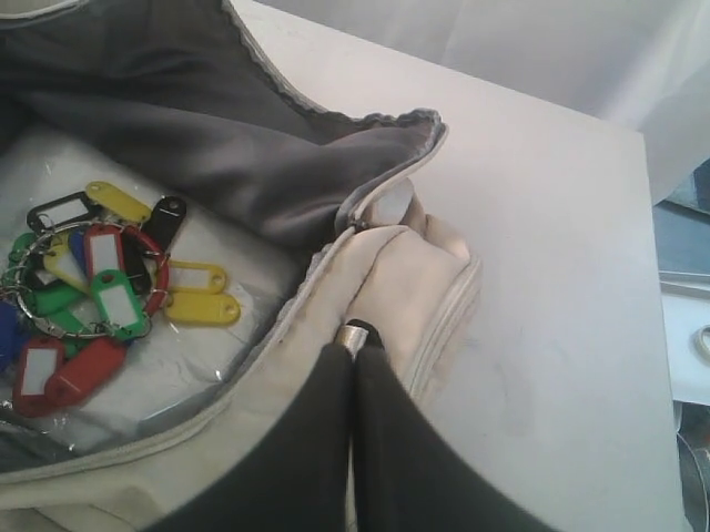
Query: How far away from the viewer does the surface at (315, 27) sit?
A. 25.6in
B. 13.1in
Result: A.
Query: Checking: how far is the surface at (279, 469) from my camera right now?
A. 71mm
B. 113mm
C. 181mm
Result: A.
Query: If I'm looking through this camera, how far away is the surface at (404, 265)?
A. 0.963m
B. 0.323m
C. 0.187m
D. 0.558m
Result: B.
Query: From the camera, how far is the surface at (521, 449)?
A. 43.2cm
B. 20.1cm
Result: A.
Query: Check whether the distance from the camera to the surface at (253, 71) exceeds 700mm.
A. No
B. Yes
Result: A.
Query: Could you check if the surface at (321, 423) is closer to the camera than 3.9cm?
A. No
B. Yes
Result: A.
